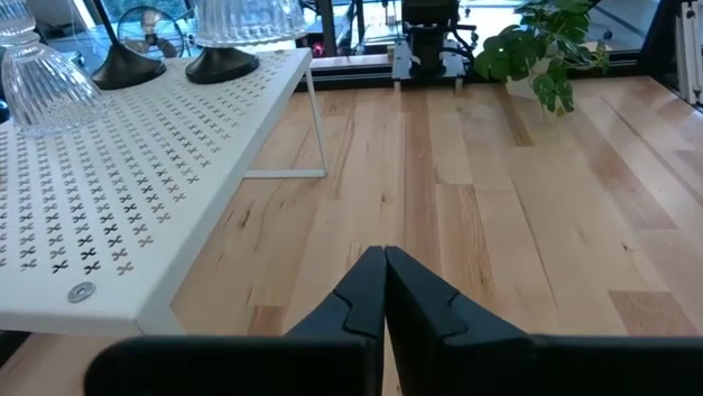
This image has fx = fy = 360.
Distance of the surface at (552,28) from the lens? Use mm. A rough figure will do. Reply in plain English.
Close to 536 mm.
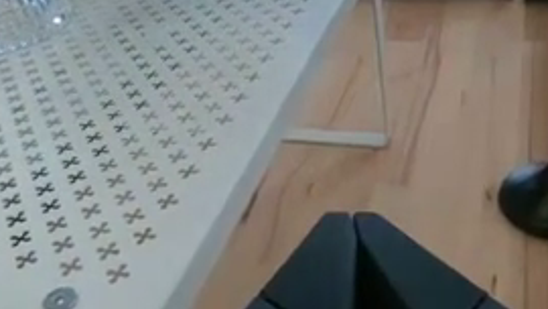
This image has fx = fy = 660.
Distance of the surface at (216,171) from the lens? Use mm. A rough figure will do. Reply in plain English.
Close to 228 mm.
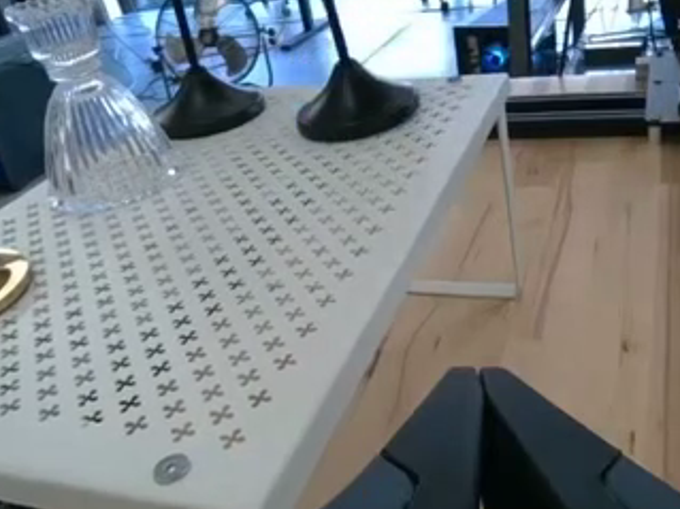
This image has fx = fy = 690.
Distance of the surface at (131,122) from the lens? Use mm. A rough figure will do. Reply in plain English.
Close to 360 mm.
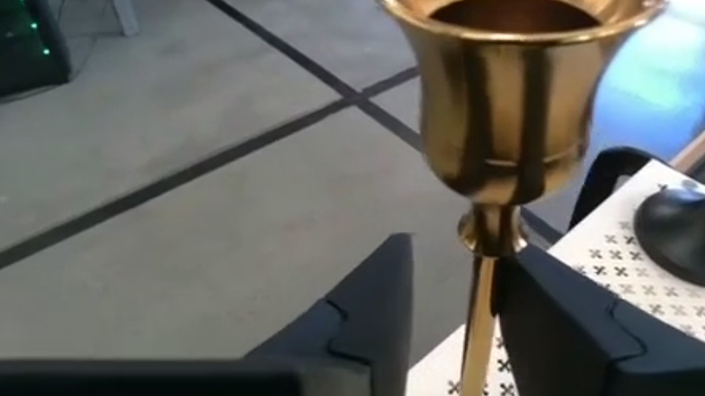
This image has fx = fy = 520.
Distance of the surface at (398,148) from the lens? Use mm. A rough figure will do. Reply in plain English.
Close to 1943 mm.
